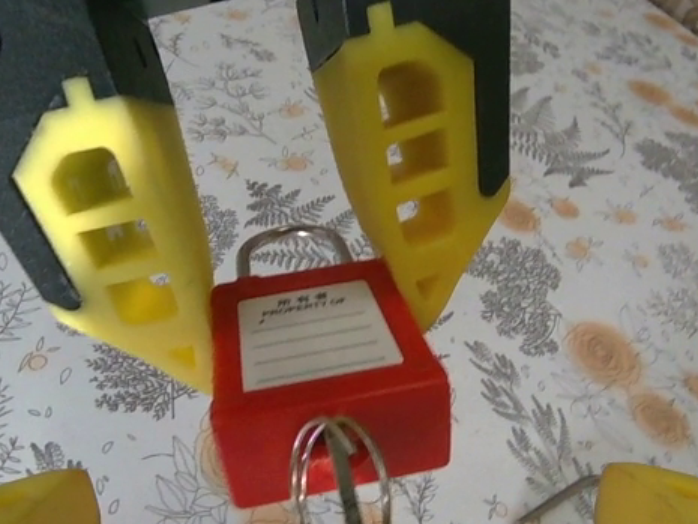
Length of the straight line joining the spot at pixel [527, 388] and the spot at pixel [419, 478] in millimetres? Answer in JSON.
=> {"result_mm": 78}
Length of the straight line joining the spot at pixel [347, 65] and the spot at pixel [440, 457] in millimetres? Answer in JSON.
=> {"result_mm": 65}
Length of the straight line joining the spot at pixel [514, 508] and the spot at pixel [350, 347] in millimetres? Answer in JSON.
=> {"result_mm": 185}
Of the spot at pixel [527, 388] and the spot at pixel [440, 457], which is a longer way from the camera? Answer in JSON.
=> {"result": "spot at pixel [527, 388]"}
